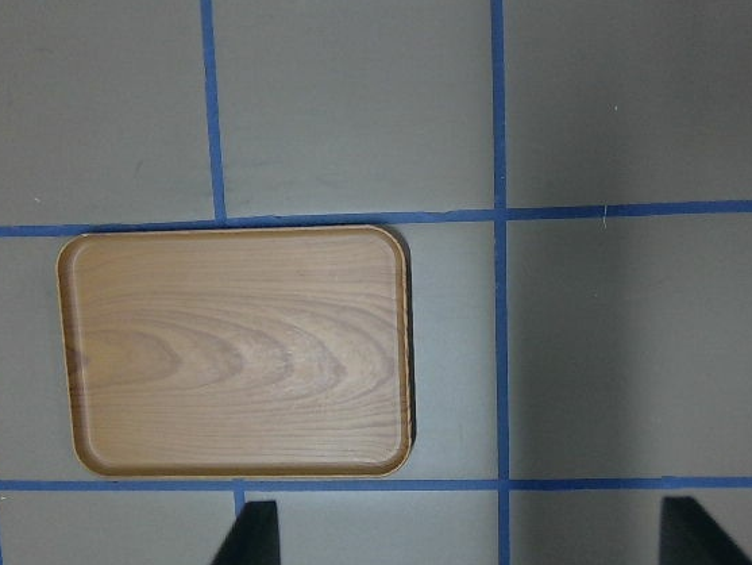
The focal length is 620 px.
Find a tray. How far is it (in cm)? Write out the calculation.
Location: (231, 353)
Endpoints: (66, 359), (408, 349)
Apparent span = √((408 - 66)² + (359 - 349)²) = 342 px
Actual span ≈ 31.0 cm
Depth = focal length · actual span / apparent span = 620 · 31.0 / 342 = 56.2 cm
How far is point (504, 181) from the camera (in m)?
0.526
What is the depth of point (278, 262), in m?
0.544
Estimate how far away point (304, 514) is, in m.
0.572
